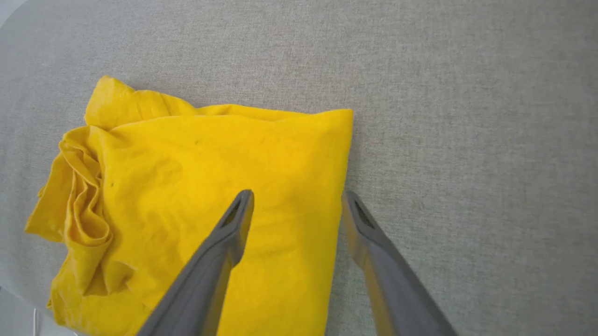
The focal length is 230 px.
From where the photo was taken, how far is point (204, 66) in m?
0.195

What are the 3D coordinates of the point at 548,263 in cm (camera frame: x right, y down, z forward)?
(13.3, 5.2, 11.4)

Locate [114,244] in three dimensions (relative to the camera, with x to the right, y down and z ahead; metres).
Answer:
(-0.116, 0.050, 0.142)

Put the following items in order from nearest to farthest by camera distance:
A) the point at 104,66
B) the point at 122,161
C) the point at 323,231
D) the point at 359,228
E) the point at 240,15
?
the point at 359,228
the point at 323,231
the point at 122,161
the point at 240,15
the point at 104,66

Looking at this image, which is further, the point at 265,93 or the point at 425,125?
the point at 265,93

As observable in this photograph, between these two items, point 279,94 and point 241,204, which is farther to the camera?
point 279,94

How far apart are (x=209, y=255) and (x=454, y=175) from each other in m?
0.135

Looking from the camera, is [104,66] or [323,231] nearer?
[323,231]

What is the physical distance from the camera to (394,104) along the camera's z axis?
14.9 cm

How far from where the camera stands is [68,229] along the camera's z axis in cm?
14.4

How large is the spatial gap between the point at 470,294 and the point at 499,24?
0.174 metres

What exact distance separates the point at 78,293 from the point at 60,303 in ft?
0.067

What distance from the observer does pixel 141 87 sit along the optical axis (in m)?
0.207

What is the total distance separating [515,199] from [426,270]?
63 mm

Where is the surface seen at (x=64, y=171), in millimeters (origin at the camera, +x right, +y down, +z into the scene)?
(-186, 4, 176)

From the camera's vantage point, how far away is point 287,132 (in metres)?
0.136

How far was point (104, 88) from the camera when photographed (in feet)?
0.575

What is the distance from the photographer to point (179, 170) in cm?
14.7

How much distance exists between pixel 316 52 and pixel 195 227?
148 millimetres

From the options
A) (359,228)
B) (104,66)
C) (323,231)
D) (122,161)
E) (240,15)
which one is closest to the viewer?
(359,228)

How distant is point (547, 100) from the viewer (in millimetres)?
131

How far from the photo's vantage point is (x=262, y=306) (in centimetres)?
12.7

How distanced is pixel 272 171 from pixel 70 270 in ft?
0.553
